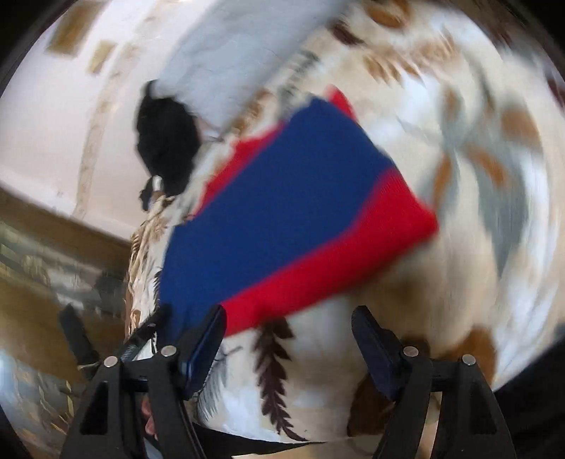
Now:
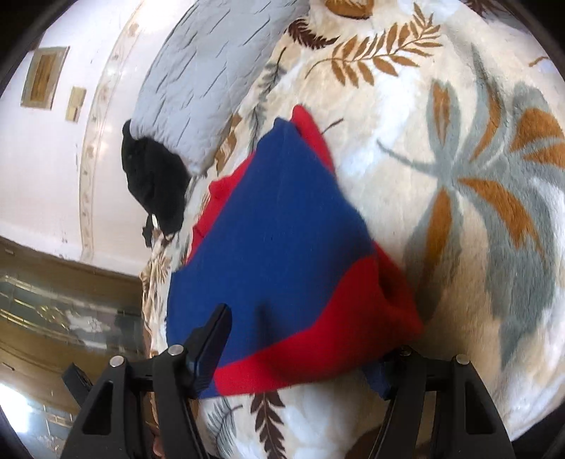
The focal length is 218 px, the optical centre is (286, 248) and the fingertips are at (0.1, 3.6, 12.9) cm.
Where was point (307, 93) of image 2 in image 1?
[340, 78]
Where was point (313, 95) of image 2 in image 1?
[346, 81]
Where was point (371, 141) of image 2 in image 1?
[394, 119]
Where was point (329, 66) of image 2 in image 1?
[363, 61]
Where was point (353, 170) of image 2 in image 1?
[378, 137]
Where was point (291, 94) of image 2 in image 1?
[325, 78]
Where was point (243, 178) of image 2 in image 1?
[269, 142]
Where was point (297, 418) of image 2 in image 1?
[307, 349]
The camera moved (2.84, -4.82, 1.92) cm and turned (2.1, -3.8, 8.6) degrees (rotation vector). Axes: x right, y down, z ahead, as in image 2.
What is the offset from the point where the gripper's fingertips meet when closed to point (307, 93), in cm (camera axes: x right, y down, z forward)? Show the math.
Match in image 1: (340, 78)
Lens distortion: too large to triangulate
Depth ~ 20.6 cm
Right of the camera ~ 2.4 cm
Down from the camera ~ -18.0 cm
Offset = (right, down, depth) - fingertips = (2.4, -18.0, 20.6) - (0.1, 3.6, 12.9) = (2.3, -21.6, 7.7) cm
Between the fingers? no
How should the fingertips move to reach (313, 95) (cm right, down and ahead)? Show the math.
Match in image 1: (346, 81)
Lens distortion: too large to triangulate
Depth ~ 19.7 cm
Right of the camera ~ 3.0 cm
Down from the camera ~ -16.9 cm
Offset = (right, down, depth) - fingertips = (3.0, -16.9, 19.7) - (0.1, 3.6, 12.9) = (2.9, -20.5, 6.8) cm
Between the fingers? no
